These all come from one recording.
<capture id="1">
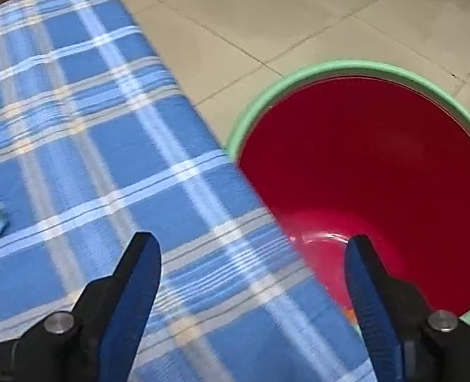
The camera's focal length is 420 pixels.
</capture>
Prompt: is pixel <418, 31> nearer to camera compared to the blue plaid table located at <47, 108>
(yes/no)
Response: No

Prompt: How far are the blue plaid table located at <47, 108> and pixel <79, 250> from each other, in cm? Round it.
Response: 11 centimetres

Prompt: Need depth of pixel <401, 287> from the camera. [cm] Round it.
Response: 9 centimetres

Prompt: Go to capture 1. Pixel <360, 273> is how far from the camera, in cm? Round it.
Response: 10 centimetres

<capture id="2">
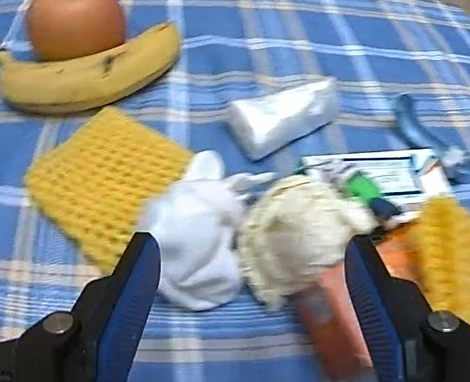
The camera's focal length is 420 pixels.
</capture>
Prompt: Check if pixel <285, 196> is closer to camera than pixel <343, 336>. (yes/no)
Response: No

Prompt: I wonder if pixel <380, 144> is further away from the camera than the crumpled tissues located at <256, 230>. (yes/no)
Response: Yes

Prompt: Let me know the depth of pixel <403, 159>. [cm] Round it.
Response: 24 centimetres

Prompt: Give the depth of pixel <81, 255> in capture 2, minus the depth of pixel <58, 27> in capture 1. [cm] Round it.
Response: -11 centimetres

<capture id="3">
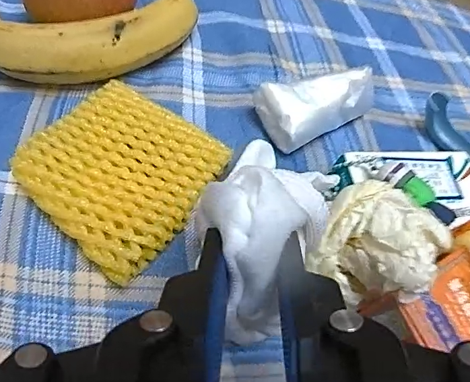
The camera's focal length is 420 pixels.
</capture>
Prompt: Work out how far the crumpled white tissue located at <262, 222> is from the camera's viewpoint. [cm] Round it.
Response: 11 centimetres

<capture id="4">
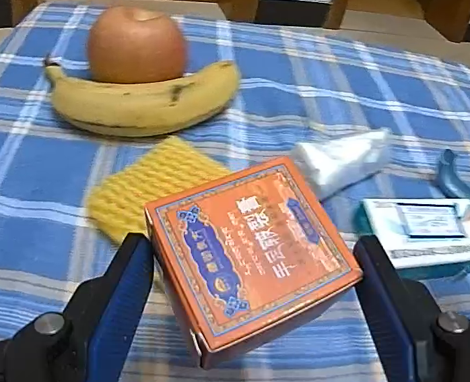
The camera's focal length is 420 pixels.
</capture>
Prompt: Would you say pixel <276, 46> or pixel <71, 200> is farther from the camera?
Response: Pixel <276, 46>

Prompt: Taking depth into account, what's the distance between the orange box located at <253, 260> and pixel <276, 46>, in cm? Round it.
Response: 32 centimetres

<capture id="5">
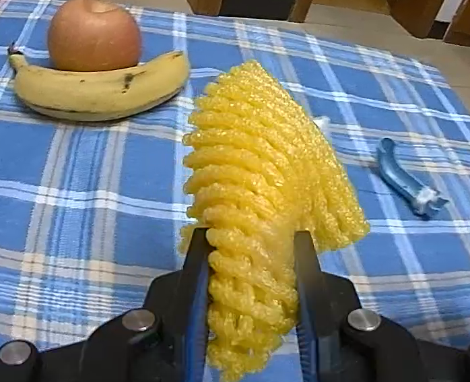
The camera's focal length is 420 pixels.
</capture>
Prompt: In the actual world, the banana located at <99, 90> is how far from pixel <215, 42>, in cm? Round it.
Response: 17 centimetres

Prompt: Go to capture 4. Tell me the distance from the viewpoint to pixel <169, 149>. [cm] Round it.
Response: 24 centimetres

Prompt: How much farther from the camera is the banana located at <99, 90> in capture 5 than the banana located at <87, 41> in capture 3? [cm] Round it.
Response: 6 centimetres

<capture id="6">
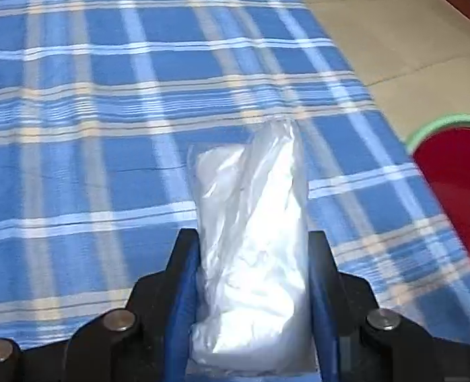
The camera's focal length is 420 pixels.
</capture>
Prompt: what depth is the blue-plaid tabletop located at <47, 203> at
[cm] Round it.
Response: 22 centimetres

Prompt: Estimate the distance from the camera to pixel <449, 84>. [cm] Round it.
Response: 145 centimetres

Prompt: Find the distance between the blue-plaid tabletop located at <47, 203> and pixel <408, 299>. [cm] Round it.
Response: 22 centimetres

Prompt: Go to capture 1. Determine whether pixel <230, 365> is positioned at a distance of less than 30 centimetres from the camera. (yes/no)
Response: Yes

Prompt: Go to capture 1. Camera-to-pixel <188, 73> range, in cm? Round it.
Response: 115 centimetres

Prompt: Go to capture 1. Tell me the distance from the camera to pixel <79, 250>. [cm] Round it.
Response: 21 centimetres

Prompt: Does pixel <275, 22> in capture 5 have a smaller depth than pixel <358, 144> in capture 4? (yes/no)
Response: No

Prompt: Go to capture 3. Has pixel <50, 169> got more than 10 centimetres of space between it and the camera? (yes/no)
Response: Yes

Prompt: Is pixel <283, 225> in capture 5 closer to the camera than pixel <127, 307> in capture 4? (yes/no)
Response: No

